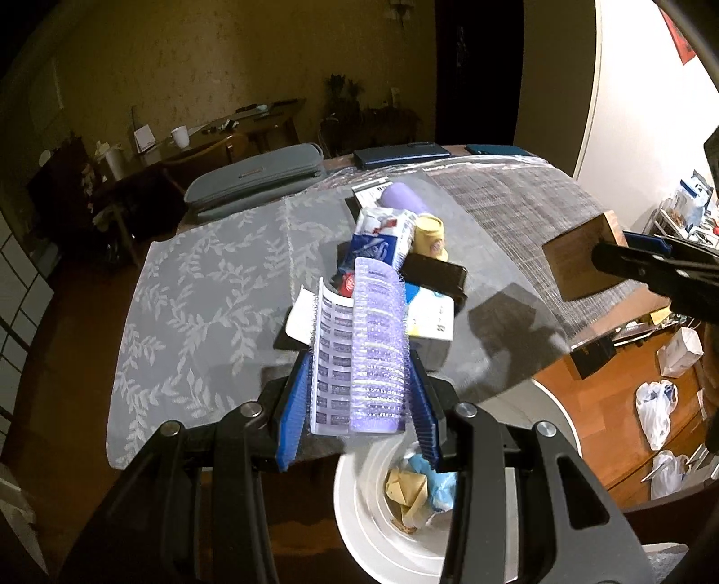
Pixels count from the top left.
What distance separates pixel (339, 338) from the camera (cm)? Number only.
Answer: 10.6
Where along the depth axis is pixel (166, 406), counting from the camera (cm)? Number only.
Answer: 17.5
I'd like to know which is nearer the camera: pixel (512, 161) or pixel (243, 94).
Answer: pixel (512, 161)
Which of these two is further from the camera: pixel (249, 160), pixel (562, 314)?
Answer: pixel (249, 160)
What depth would a depth sensor at the camera report for pixel (232, 374) (cm)? Number only.
Answer: 19.5
If you stretched a string from pixel (243, 94) straight to pixel (166, 406), how long would it be (cm)? Number only.
Answer: 195.1
